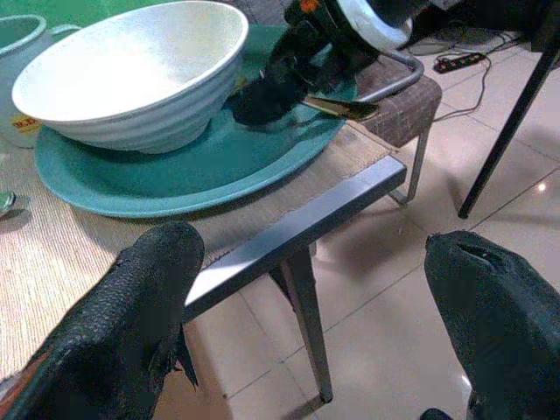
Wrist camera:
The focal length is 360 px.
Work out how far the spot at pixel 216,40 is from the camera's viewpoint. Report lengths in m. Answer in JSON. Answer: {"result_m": 0.240}
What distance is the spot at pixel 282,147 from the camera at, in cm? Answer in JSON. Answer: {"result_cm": 23.1}
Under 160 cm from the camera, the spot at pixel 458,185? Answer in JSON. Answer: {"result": true}
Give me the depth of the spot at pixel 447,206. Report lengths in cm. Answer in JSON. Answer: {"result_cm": 96.8}
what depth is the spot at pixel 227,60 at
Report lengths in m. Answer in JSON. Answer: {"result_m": 0.182}
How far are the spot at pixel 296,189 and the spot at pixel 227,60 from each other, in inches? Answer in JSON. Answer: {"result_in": 3.1}
